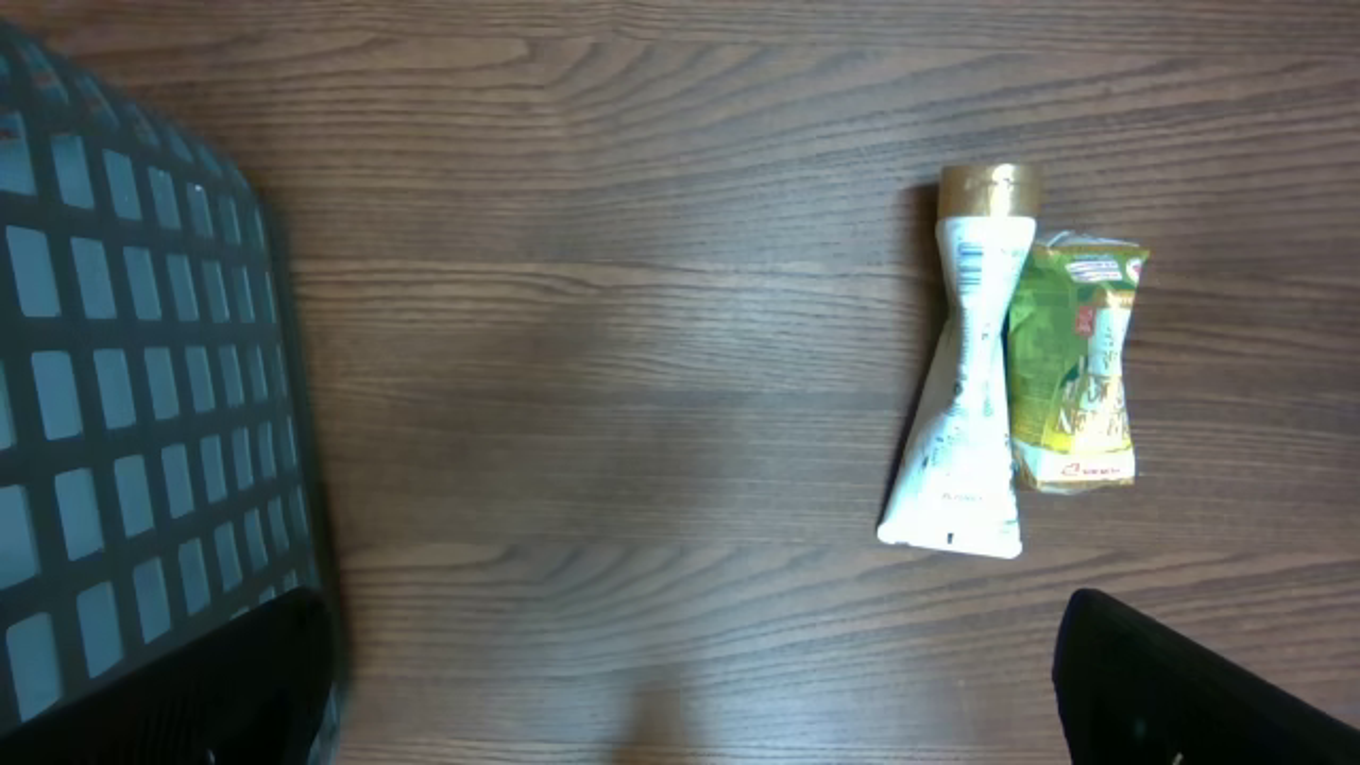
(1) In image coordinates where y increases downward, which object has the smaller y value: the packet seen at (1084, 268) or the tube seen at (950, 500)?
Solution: The packet.
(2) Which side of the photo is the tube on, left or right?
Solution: Right.
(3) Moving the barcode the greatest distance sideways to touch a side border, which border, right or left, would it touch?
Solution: Left.
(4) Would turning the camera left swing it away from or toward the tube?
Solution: Away from.
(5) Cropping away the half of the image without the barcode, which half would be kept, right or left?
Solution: Right.
